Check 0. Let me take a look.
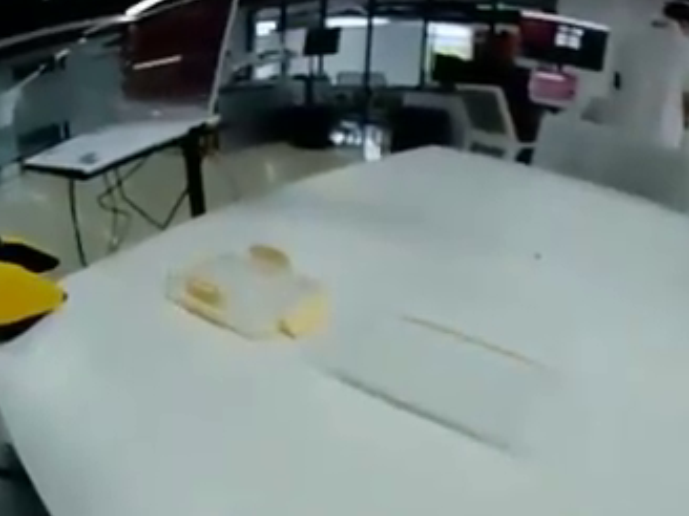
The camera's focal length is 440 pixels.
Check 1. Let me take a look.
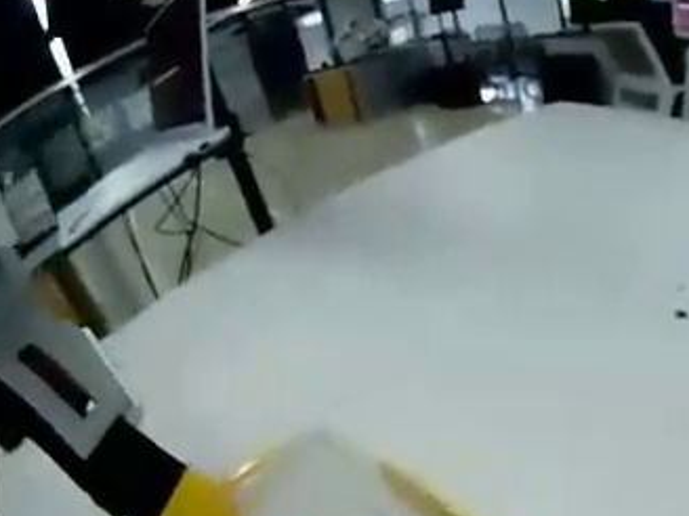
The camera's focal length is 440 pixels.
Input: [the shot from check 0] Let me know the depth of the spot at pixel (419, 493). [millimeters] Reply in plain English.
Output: That's 241 mm.
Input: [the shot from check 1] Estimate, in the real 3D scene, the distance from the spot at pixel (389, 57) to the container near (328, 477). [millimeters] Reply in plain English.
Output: It's about 5019 mm.
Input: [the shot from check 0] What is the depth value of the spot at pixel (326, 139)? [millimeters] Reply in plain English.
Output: I'd estimate 5022 mm.
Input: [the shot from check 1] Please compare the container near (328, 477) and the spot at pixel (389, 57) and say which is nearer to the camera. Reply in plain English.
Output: I'd say the container near (328, 477).
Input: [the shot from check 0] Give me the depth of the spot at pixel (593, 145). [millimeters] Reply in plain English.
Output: 1038 mm or so.
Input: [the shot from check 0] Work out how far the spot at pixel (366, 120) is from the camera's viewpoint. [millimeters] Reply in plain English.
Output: 4994 mm or so.
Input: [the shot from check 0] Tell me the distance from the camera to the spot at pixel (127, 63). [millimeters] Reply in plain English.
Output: I'd estimate 853 mm.
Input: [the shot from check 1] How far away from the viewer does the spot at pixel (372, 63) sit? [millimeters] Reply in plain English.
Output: I'd estimate 4627 mm.
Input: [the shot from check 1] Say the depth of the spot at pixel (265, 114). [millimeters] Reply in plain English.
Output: Roughly 4923 mm.
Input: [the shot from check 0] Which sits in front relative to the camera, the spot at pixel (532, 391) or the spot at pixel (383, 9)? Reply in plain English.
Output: Looks like the spot at pixel (532, 391).
